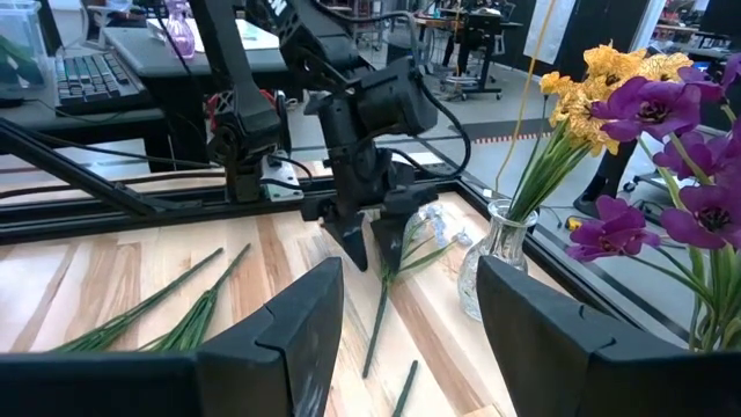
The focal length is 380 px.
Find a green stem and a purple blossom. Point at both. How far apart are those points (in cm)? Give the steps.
Green stem: at (698, 173), depth ~ 15.4 cm
Purple blossom: at (610, 236), depth ~ 16.0 cm
Gap in the image plane ~ 4.2 cm
Depth gap = 16.0 - 15.4 = 0.6 cm
Straight-line distance = sqrt(gap in the image plane**2 + depth gap**2) = sqrt(4.2**2 + 0.6**2) = 4.2 cm
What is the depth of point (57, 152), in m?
0.45
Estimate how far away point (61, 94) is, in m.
0.69
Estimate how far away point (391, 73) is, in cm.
37.6
